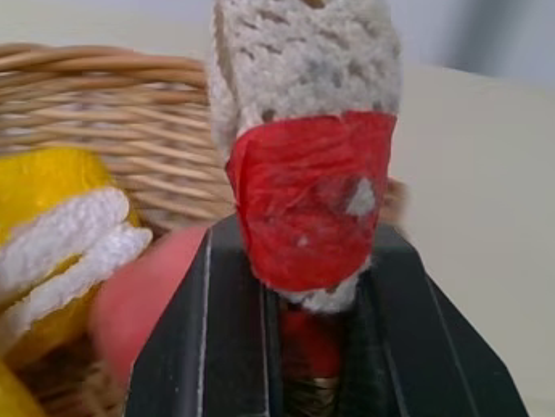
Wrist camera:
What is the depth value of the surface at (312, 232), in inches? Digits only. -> 2.5
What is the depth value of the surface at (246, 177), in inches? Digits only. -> 2.5
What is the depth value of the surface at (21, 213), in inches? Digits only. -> 8.3
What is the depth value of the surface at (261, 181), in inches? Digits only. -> 2.5
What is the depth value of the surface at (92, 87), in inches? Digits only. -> 10.0
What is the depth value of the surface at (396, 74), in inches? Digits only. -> 2.6
